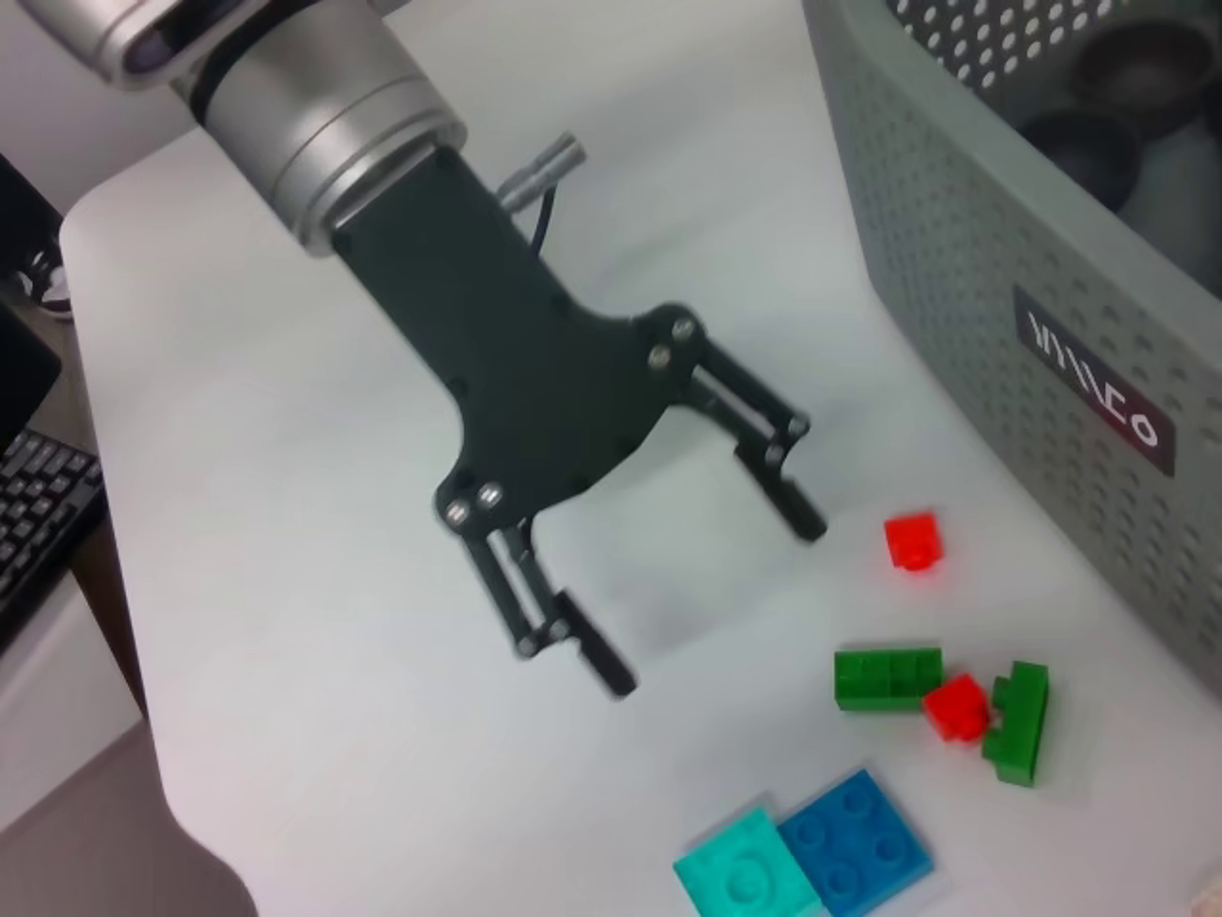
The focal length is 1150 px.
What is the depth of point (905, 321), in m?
0.392
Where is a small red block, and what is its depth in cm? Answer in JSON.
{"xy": [913, 541], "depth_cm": 36.0}
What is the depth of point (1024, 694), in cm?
32.4
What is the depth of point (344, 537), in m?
0.454
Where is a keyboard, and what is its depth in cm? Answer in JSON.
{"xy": [39, 514], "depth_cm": 78.1}
